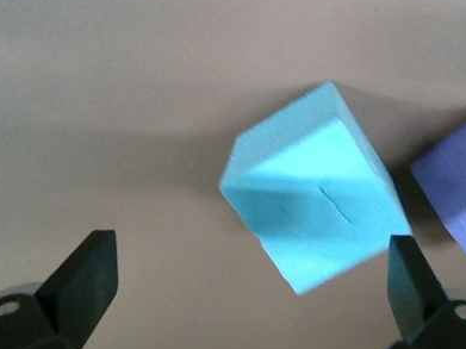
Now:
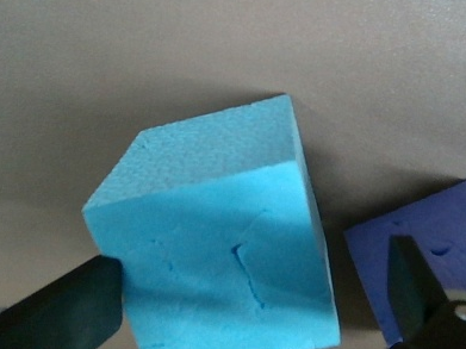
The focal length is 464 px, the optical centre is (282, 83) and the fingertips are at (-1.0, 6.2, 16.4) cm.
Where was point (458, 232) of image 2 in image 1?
out of view
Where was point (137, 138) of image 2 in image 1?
[236, 141]
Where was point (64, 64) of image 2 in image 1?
[178, 106]
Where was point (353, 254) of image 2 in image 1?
[418, 178]
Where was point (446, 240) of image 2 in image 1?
out of view
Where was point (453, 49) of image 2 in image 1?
[447, 11]
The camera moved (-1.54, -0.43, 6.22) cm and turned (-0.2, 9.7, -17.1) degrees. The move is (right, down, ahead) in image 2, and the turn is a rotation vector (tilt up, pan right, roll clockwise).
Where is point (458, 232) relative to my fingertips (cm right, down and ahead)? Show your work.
Same point in image 1: out of view, so can't triangulate
Depth ≈ 16.3 cm
Right of the camera = (x − centre x) × depth / focal length = (458 − 282) × 16.3 / 464 = 6.2 cm
Down from the camera = (y − centre y) × depth / focal length = (232 − 83) × 16.3 / 464 = 5.2 cm
Offset = (right, down, depth) − fingertips = (6.2, 5.2, 16.3) − (-1.0, 6.2, 16.4) = (7.2, -1.0, -0.1) cm
Would closing now pinch that exact spot? no
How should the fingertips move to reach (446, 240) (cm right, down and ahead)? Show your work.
Same point in image 1: out of view, so can't triangulate
Depth ≈ 16.2 cm
Right of the camera = (x − centre x) × depth / focal length = (446 − 282) × 16.2 / 464 = 5.7 cm
Down from the camera = (y − centre y) × depth / focal length = (240 − 83) × 16.2 / 464 = 5.5 cm
Offset = (right, down, depth) − fingertips = (5.7, 5.5, 16.2) − (-1.0, 6.2, 16.4) = (6.7, -0.7, -0.2) cm
Would closing now pinch that exact spot? no
